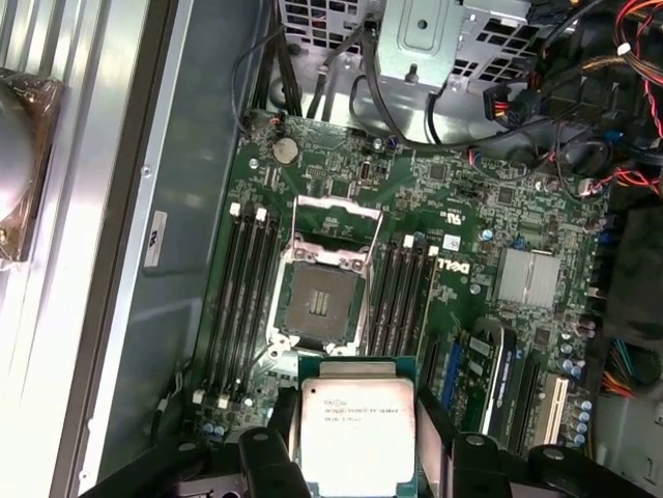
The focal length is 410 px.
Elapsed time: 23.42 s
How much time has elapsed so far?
23.42 s have elapsed.

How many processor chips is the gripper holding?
The gripper is holding one processor chip.

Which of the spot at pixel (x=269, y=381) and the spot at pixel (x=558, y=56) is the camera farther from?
spot at pixel (x=269, y=381)

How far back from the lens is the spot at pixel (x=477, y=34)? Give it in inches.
10.9

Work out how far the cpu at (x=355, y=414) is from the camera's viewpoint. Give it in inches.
5.8

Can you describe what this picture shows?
A black gripper holds a silver-topped processor above a green Dell motherboard with an open CPU socket, inside a metal computer case with cables around it.

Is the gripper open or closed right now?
Closed on a chip

